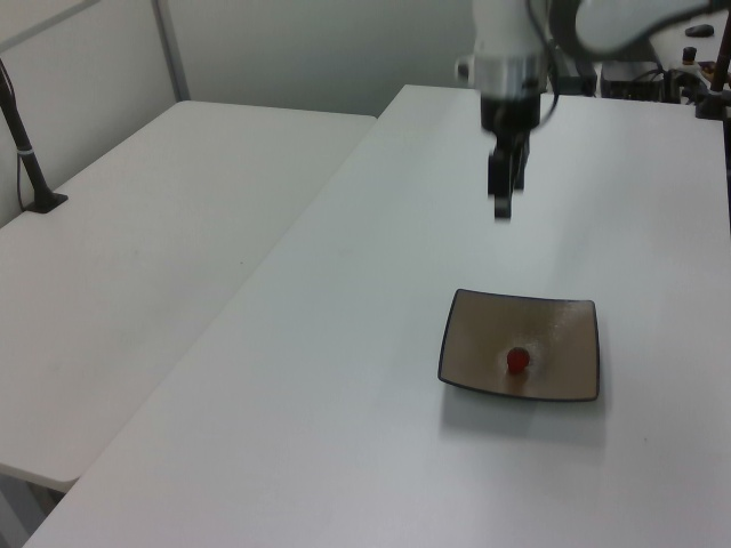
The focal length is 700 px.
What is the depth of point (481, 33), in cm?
82.9
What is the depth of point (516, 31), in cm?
80.3
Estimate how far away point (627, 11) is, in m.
0.698
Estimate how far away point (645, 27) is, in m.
0.712
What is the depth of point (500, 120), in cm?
86.9
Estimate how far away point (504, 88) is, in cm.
83.9
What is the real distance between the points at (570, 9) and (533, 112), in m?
0.173
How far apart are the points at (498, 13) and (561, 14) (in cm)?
9.4
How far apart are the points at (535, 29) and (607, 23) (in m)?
0.122
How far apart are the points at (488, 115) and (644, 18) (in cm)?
22.3
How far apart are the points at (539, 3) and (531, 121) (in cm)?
14.1
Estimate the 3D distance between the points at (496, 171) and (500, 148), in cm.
3.4
